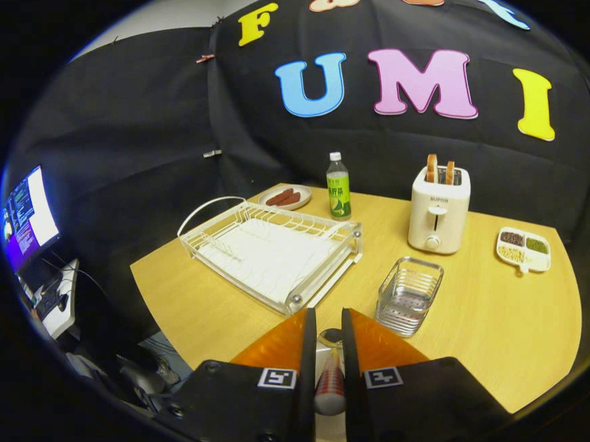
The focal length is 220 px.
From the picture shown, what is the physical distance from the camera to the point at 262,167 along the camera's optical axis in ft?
3.531

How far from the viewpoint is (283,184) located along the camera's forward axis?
41.29 inches

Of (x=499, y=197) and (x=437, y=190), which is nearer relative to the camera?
(x=437, y=190)

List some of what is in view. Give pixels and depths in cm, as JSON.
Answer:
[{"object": "dish rack", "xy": [271, 250], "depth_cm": 53.6}, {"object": "toaster", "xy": [438, 209], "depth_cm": 35.3}, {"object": "table", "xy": [502, 321], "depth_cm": 20.3}]

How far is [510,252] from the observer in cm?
31.4

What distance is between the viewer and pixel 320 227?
1.949ft

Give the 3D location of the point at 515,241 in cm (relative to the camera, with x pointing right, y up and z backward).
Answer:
(51.5, -5.7, -33.0)

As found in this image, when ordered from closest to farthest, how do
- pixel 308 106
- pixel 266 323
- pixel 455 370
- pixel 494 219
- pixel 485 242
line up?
pixel 455 370, pixel 266 323, pixel 485 242, pixel 494 219, pixel 308 106

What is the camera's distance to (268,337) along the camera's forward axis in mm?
102

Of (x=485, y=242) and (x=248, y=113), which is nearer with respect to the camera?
(x=485, y=242)

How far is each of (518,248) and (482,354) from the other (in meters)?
0.321

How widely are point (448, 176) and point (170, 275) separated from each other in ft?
2.389

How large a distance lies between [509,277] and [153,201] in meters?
1.306

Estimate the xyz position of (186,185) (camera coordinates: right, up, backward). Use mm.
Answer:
(-559, 206, -1029)

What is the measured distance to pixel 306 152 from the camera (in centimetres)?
88.1

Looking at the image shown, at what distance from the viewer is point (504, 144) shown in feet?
1.373

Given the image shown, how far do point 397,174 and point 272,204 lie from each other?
1.509 feet

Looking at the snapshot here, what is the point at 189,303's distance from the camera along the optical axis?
0.410m
